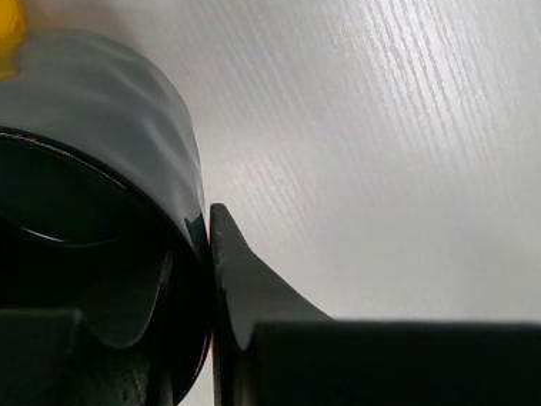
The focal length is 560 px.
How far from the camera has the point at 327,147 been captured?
0.227 m

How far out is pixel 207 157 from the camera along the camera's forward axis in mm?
223

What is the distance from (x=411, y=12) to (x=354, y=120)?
45 millimetres

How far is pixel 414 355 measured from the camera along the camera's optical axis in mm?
34

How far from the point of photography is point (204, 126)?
21.8 cm

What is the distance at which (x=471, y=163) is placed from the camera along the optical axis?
235mm

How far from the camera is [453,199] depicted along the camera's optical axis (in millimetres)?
241

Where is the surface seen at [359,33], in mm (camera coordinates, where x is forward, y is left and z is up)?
(208, -33, 63)

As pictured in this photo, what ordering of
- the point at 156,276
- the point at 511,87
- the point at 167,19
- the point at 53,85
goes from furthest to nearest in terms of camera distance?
the point at 511,87 → the point at 167,19 → the point at 53,85 → the point at 156,276

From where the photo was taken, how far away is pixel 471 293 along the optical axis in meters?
0.261

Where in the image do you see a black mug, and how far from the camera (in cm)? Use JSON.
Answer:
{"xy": [30, 166], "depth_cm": 16.4}

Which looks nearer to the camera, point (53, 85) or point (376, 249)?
point (53, 85)

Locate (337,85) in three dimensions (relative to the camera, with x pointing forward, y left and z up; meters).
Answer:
(0.216, -0.025, 0.045)

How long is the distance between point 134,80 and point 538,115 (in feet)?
0.525

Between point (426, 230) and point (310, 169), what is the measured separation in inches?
2.26

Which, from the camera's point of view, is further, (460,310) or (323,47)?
(460,310)

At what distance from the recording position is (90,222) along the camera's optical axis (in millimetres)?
175
